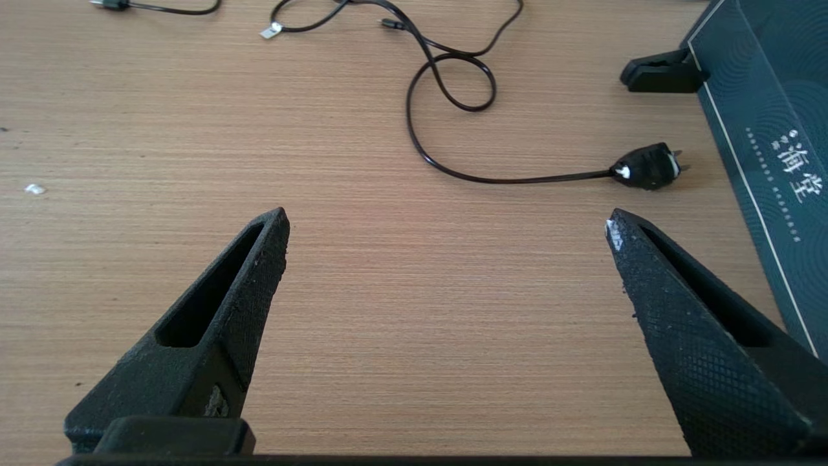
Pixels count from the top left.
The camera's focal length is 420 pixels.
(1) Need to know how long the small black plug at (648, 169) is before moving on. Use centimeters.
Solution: 4.3
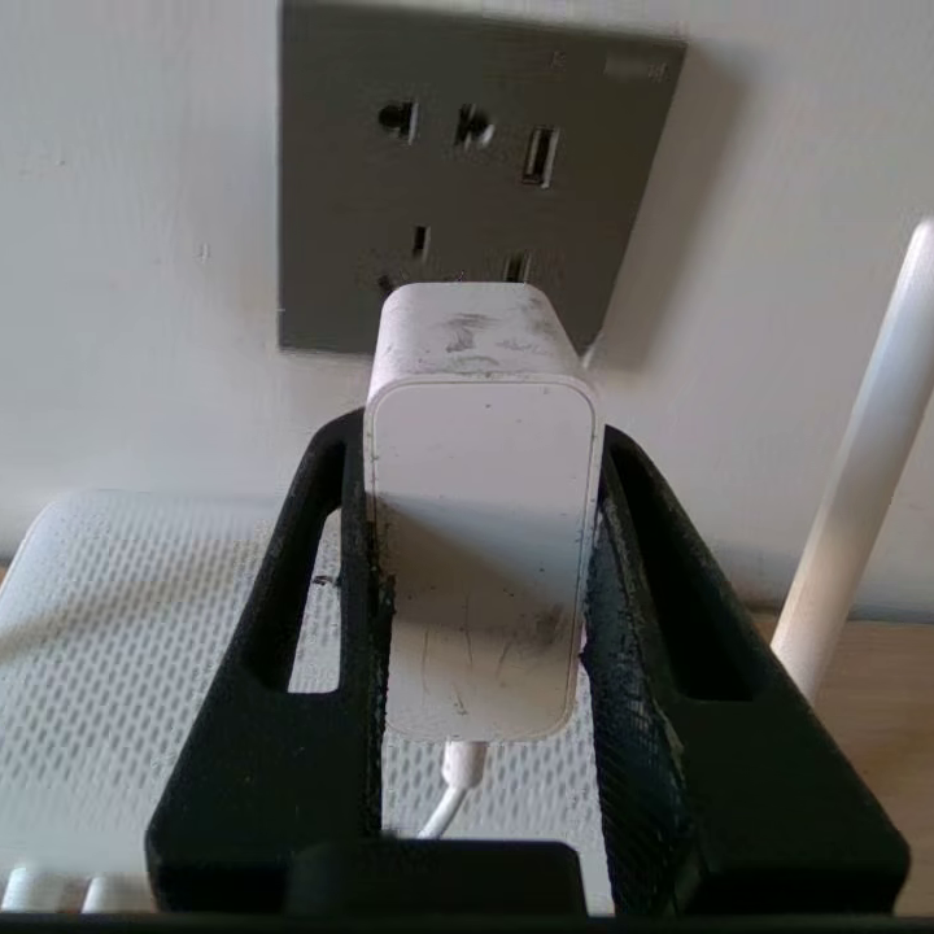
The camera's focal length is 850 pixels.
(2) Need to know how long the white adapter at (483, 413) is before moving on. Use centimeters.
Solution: 7.0
